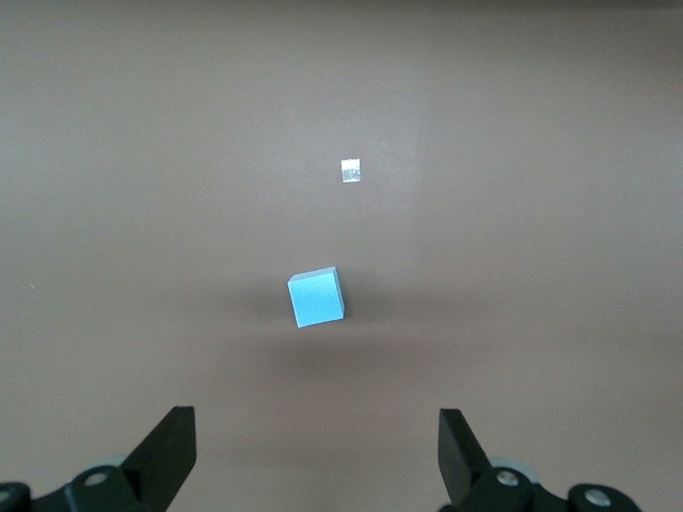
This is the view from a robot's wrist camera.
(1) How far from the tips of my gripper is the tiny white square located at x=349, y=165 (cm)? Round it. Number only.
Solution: 44
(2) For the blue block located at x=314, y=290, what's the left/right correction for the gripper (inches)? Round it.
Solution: left: 1
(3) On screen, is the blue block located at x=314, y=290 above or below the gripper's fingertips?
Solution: above
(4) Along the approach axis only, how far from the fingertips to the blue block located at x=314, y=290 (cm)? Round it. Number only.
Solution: 36
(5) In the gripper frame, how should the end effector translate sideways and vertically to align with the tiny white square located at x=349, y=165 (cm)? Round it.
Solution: right: 2, up: 15
